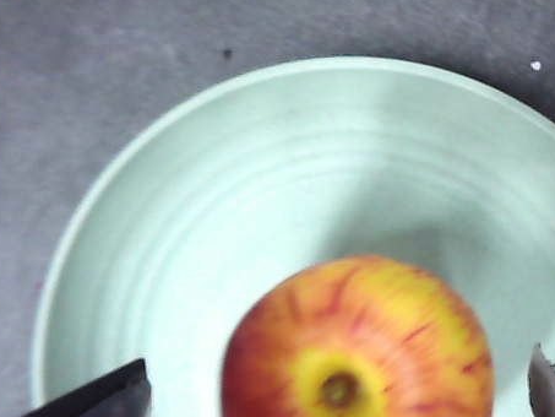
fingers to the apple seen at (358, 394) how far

1.1 centimetres

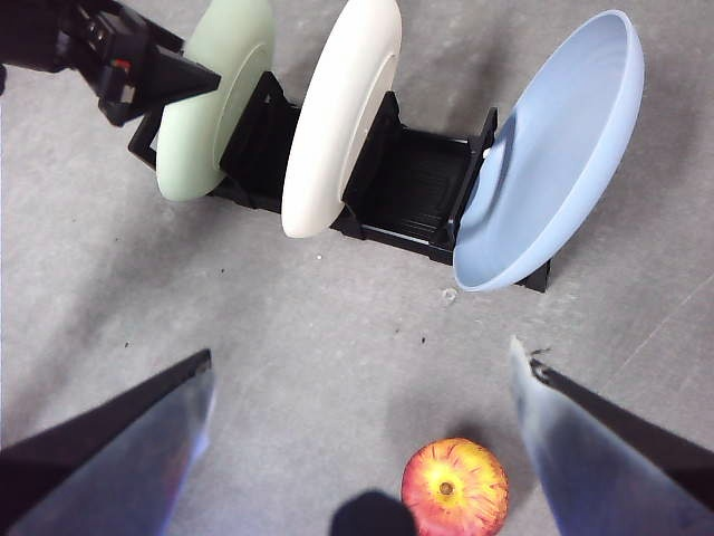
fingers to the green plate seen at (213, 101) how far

32.7 centimetres

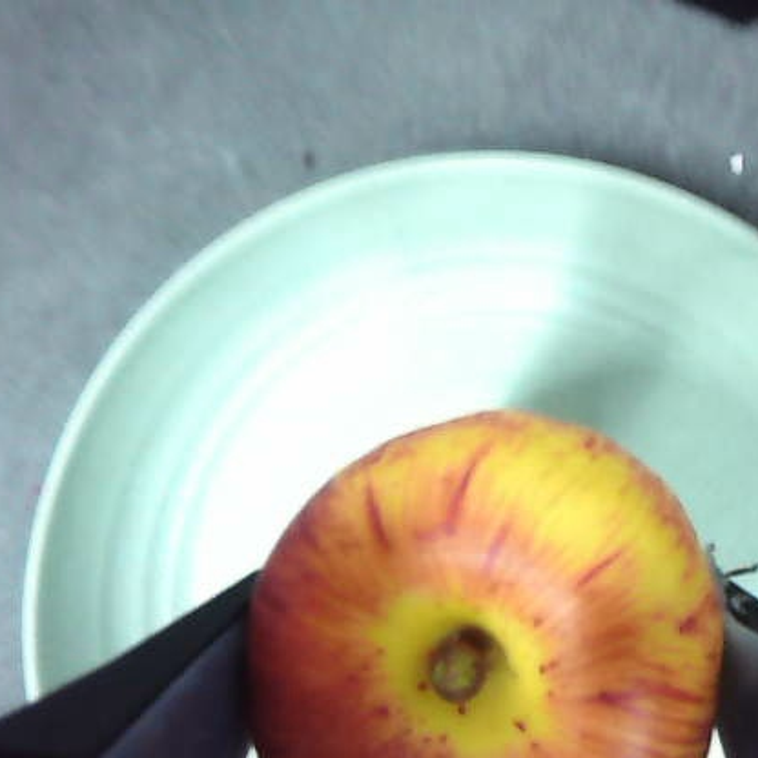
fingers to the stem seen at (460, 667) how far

3.1 centimetres

